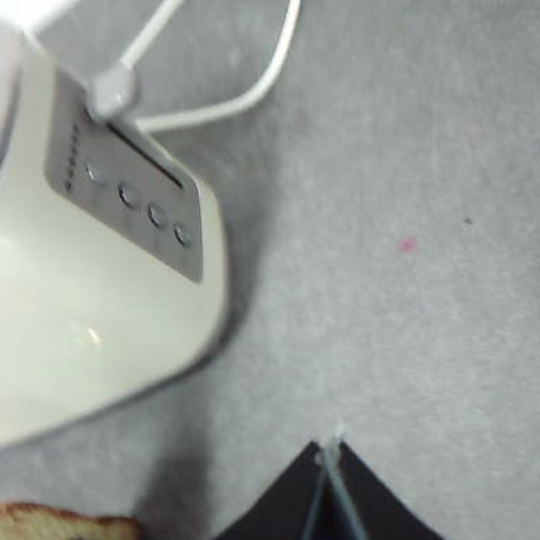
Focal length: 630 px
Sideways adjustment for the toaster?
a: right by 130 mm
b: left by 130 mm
b
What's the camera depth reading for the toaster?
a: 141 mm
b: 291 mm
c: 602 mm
b
